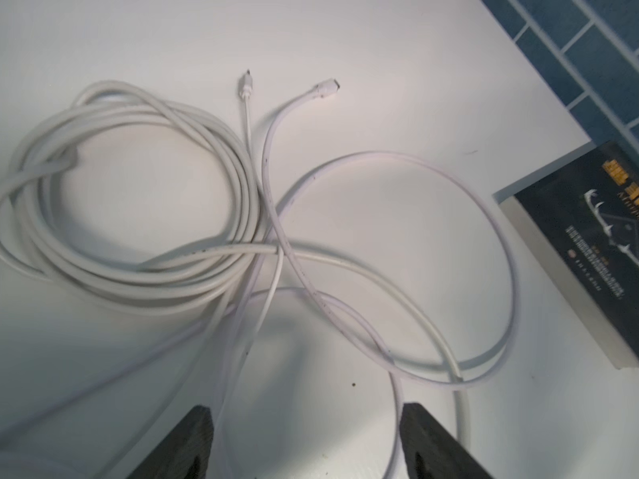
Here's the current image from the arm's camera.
Camera-to-point (x=280, y=214) range?
Answer: 16.7 centimeters
between point (x=581, y=398) and point (x=44, y=335) which is further from camera
Answer: Point (x=581, y=398)
Give me the range from the camera to point (x=511, y=30).
Answer: 41.1 centimeters
Which is the more distant of point (x=189, y=289) and point (x=362, y=205)?
Answer: Point (x=362, y=205)
How much distance separates the camera from point (x=18, y=454)?
Answer: 9.3 centimeters
